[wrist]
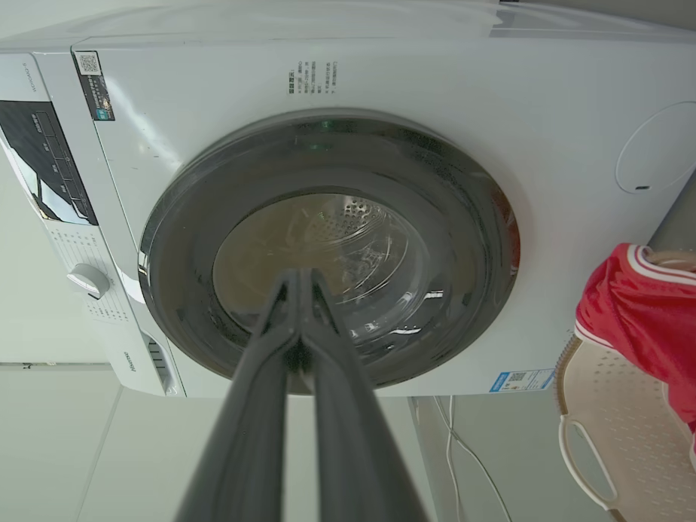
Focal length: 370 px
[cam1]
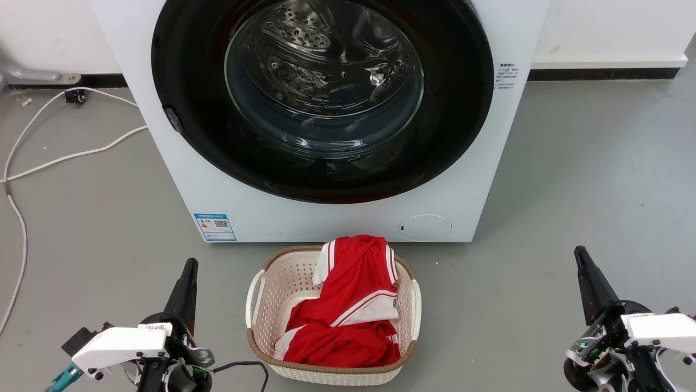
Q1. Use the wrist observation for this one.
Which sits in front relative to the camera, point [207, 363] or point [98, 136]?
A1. Looks like point [98, 136].

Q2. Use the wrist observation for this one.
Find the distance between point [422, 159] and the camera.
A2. It's 39.1 centimetres away.

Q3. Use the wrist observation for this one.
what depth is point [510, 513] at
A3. Depth: 98.7 centimetres.

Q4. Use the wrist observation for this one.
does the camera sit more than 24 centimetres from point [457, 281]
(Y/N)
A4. Y

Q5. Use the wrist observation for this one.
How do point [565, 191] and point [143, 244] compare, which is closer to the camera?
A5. Pretty sure it's point [143, 244].

